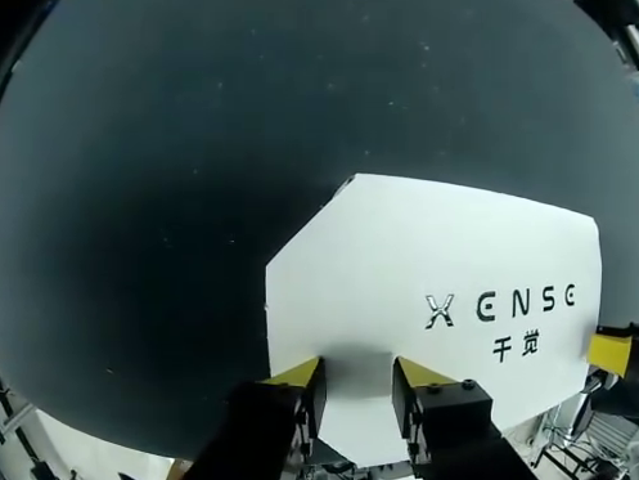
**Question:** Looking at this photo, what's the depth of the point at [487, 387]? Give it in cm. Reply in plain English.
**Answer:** Its depth is about 11.4cm.

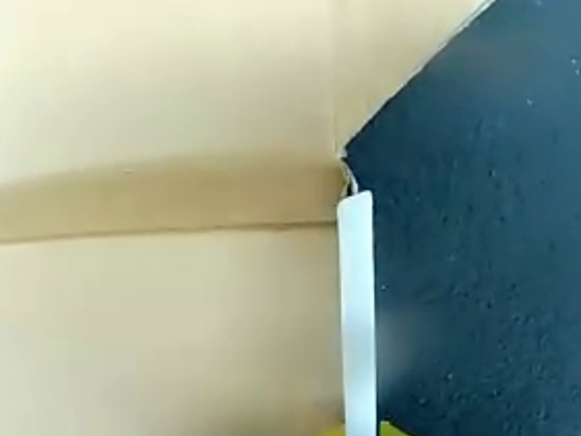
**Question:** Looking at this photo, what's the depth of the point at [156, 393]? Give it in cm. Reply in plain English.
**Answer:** Its depth is about 10.4cm.

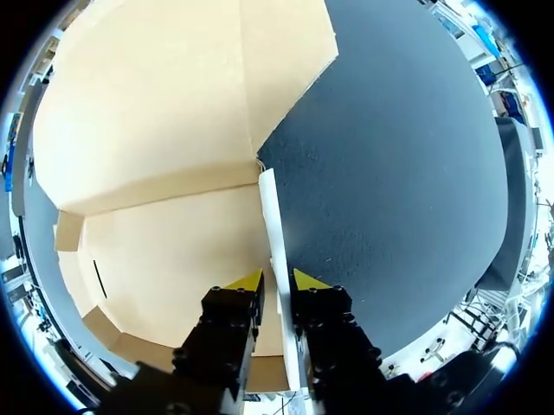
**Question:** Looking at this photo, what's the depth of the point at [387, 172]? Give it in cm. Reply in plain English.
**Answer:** Its depth is about 11.1cm.

